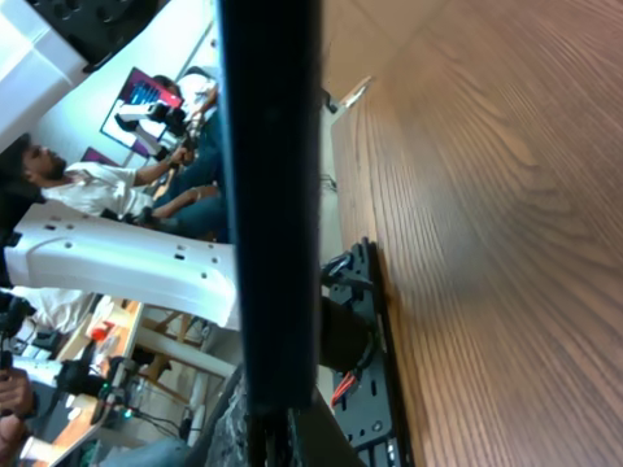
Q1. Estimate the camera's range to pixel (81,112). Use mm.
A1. 3188 mm or so.

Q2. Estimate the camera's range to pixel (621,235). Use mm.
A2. 320 mm or so.

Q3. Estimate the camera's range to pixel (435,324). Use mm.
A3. 409 mm or so.

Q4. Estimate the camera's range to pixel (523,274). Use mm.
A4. 364 mm or so.

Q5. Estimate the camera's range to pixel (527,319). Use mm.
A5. 342 mm or so.

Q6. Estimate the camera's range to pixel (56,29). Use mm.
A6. 196 mm or so.

